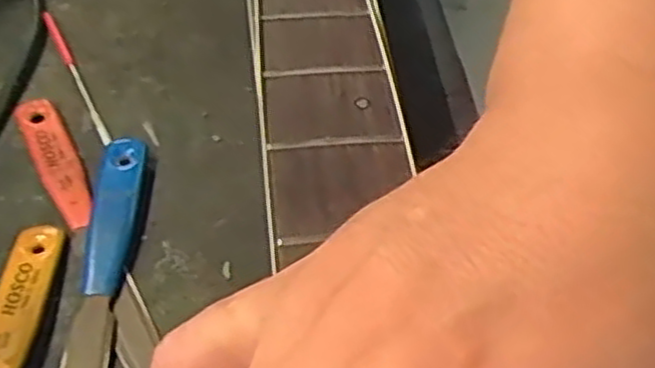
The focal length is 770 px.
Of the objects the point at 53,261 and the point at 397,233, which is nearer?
the point at 397,233

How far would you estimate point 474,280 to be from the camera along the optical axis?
14.6cm

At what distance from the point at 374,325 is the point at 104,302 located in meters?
0.160

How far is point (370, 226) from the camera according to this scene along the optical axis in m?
0.178

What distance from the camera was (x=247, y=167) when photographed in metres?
0.342

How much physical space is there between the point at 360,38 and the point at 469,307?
0.169m

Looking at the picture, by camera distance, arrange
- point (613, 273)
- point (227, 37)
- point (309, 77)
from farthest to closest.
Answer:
point (227, 37), point (309, 77), point (613, 273)

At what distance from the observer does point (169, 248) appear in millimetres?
306

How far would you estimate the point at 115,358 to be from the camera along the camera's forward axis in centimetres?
27.2

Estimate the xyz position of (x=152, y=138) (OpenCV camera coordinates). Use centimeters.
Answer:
(-8.0, -2.1, 35.2)

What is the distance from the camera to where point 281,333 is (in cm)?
17.0

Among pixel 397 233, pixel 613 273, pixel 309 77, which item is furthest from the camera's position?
pixel 309 77

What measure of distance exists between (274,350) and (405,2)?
29.5 centimetres

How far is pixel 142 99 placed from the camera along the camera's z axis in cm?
37.0

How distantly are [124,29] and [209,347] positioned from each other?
0.910 feet

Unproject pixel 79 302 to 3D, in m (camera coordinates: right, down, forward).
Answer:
(-0.092, 0.044, 0.284)

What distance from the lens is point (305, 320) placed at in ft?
0.550

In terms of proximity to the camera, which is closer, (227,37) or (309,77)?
(309,77)

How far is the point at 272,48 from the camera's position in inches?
11.26

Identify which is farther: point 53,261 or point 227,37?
point 227,37

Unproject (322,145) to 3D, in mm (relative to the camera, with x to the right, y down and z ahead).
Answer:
(-2, -13, 249)

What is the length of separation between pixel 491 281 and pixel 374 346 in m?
0.026

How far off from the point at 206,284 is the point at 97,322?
0.042 m
